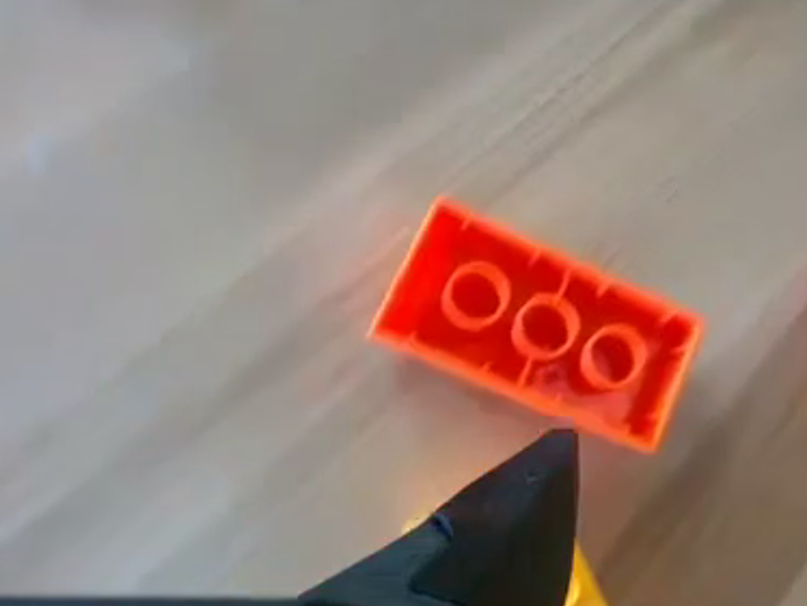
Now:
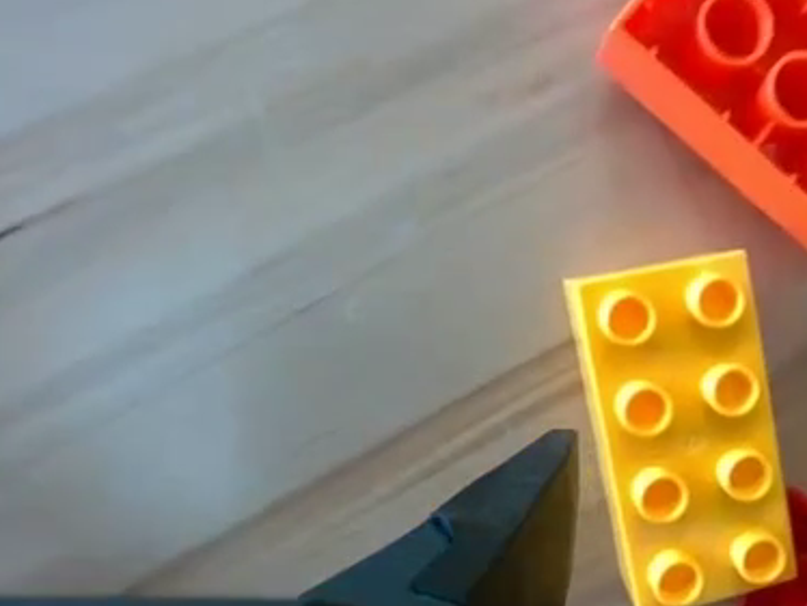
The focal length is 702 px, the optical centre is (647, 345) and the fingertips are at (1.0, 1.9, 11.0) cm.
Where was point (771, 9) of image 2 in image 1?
[503, 272]
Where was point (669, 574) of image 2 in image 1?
out of view
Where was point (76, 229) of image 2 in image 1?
out of view
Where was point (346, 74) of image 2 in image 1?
[170, 413]
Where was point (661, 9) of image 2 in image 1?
[410, 302]
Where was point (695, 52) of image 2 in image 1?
[449, 325]
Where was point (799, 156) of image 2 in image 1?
[560, 378]
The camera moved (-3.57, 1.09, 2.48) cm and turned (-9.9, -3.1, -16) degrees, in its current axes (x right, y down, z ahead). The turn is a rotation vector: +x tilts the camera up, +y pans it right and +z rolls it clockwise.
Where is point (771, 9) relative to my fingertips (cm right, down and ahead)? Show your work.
In image 1: (503, 272)
Lens distortion: small
With the camera's turn undone = (503, 272) rotated by (9.9, 3.1, 16) degrees = (581, 115)
Parallax in x = 581 - 771 = -190 px
Pixels from centre = 581 - 647 = -66 px
Depth = (focal length * move right - pixels from centre * move ahead) / parallax = (702 * (-3.57) - (-66) * 2.48) / (-190) = (-2506.14 - (-163.68)) / (-190) = -2342.46 / (-190) = 12.3 cm
Right of the camera = (x - centre x) * depth / focal length = (771 - 647) * 12.3 / 702 = 2.2 cm
Down from the camera = (y - centre y) * depth / focal length = (9 - 345) * 12.3 / 702 = -5.9 cm
From the fingertips = (right, down, depth) - fingertips = (2.2, -5.9, 12.3) - (1.0, 1.9, 11.0) = (1.2, -7.8, 1.3) cm
If I closed now, would that point be between the fingertips? no
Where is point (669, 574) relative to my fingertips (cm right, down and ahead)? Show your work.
In image 1: out of view, so can't triangulate
Depth ~ 12.2 cm
Right of the camera = (x - centre x) * depth / focal length = (669 - 647) * 12.2 / 702 = 0.4 cm
Down from the camera = (y - centre y) * depth / focal length = (574 - 345) * 12.2 / 702 = 4.0 cm
From the fingertips = (right, down, depth) - fingertips = (0.4, 4.0, 12.2) - (1.0, 1.9, 11.0) = (-0.6, 2.1, 1.2) cm
If I closed now, would that point be between the fingertips? no
